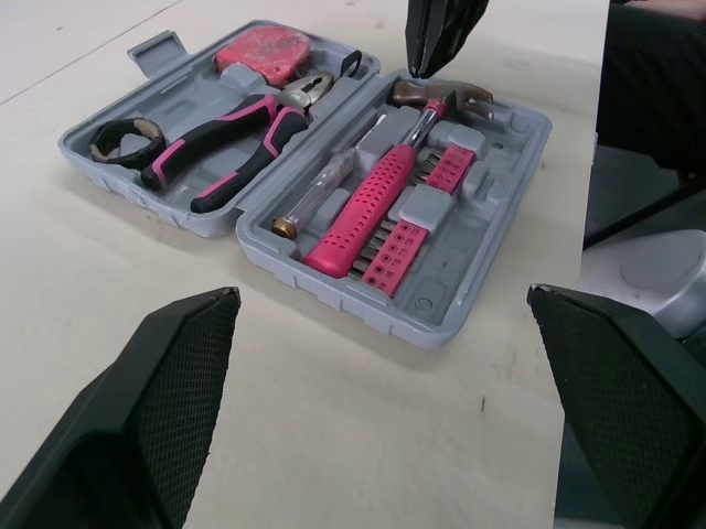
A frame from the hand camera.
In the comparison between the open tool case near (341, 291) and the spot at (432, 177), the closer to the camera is the open tool case near (341, 291).
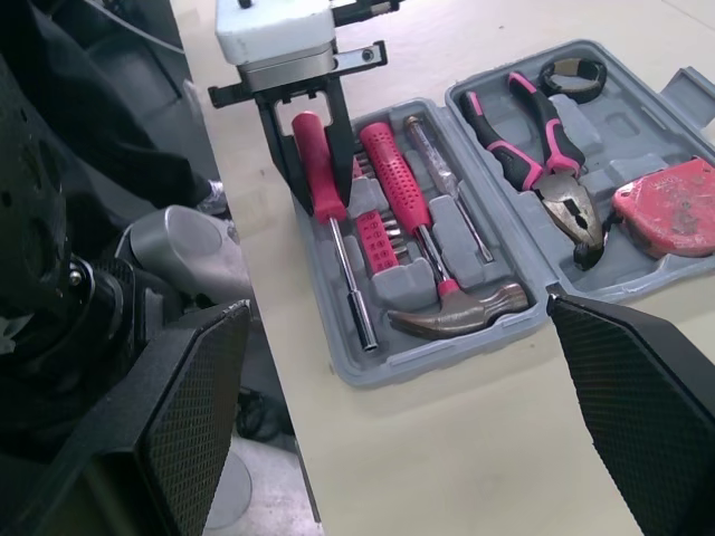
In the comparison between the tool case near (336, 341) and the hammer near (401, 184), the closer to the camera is the tool case.
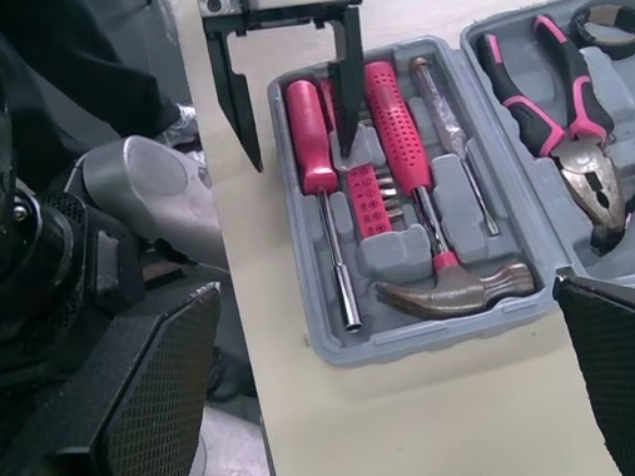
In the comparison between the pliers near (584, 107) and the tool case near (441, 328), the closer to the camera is the tool case.
